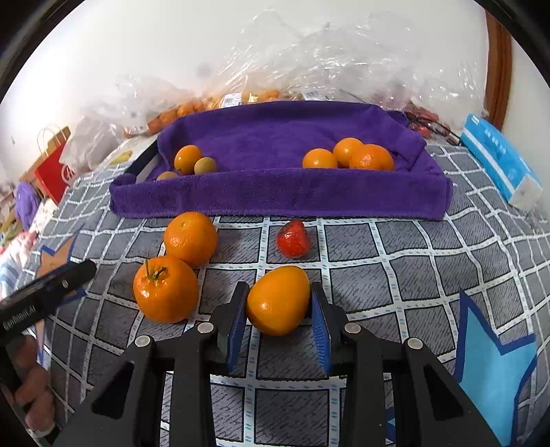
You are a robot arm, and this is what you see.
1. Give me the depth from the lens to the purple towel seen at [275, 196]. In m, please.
Approx. 0.157 m
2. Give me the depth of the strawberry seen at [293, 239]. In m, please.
Approx. 0.131 m
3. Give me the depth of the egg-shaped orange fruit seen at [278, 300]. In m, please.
Approx. 0.098 m
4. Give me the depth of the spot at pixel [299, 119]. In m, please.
Approx. 0.285 m
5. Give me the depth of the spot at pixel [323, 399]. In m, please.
Approx. 0.079 m
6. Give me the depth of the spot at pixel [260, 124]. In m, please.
Approx. 0.290 m
